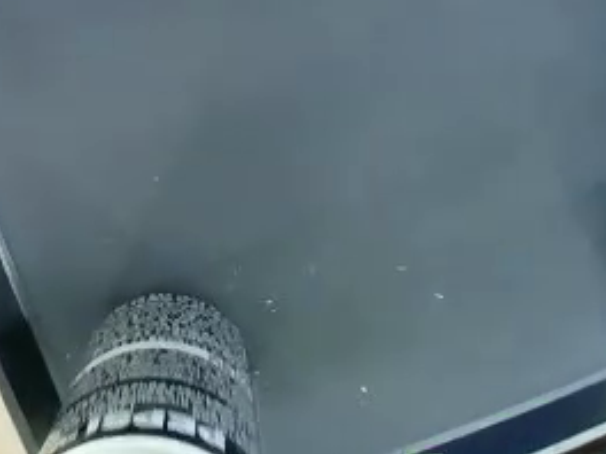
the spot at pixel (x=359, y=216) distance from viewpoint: 10.3in
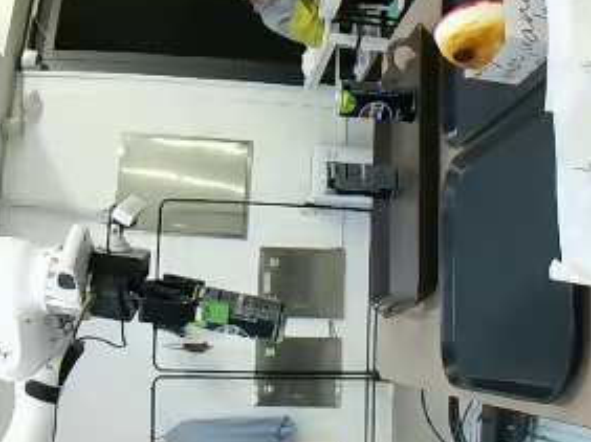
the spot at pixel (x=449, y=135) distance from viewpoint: 34.9in
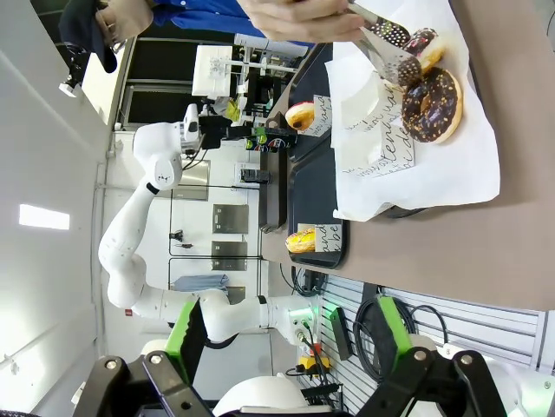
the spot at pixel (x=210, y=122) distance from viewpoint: 30.3in
